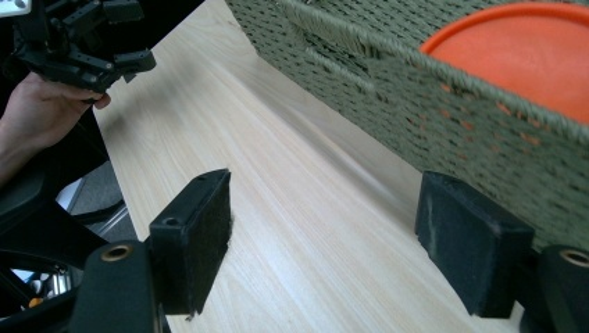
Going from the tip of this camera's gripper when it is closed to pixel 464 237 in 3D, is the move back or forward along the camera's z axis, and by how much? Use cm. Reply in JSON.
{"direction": "back", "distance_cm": 3.7}

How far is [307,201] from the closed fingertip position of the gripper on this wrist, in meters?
0.16

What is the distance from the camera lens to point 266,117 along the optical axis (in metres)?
0.34

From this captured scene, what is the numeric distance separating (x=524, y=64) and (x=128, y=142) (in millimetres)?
460

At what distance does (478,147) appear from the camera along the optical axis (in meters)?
0.15

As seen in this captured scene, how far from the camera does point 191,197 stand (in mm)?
81

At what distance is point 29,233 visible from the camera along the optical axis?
0.43m

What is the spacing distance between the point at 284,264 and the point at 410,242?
4.03 inches

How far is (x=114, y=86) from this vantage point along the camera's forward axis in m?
0.53

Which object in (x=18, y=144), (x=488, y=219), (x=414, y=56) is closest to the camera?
(x=488, y=219)

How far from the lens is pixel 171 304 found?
0.07m

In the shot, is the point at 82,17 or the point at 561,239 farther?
the point at 82,17

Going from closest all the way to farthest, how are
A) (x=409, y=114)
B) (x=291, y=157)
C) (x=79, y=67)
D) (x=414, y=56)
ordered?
(x=414, y=56) → (x=409, y=114) → (x=291, y=157) → (x=79, y=67)

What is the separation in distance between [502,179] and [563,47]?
143mm

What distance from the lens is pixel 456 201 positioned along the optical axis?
78 millimetres

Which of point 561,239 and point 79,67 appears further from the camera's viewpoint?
point 79,67

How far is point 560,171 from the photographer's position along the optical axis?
11.9 centimetres

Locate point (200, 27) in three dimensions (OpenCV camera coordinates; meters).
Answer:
(-0.155, -0.232, 0.499)

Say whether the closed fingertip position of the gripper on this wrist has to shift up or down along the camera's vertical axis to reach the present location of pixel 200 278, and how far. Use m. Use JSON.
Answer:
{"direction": "down", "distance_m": 0.022}

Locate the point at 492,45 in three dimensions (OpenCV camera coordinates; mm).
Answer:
(159, -97, 240)

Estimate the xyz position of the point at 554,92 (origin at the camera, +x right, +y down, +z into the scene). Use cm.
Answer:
(18.3, -5.2, 21.1)

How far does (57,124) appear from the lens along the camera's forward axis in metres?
0.40

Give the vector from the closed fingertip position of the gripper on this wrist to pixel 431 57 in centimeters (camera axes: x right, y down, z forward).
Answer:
(5.5, -5.7, 2.7)

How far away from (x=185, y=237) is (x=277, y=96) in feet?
0.97

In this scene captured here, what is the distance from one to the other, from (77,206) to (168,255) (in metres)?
1.97

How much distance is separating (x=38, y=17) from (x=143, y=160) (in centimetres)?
18.0
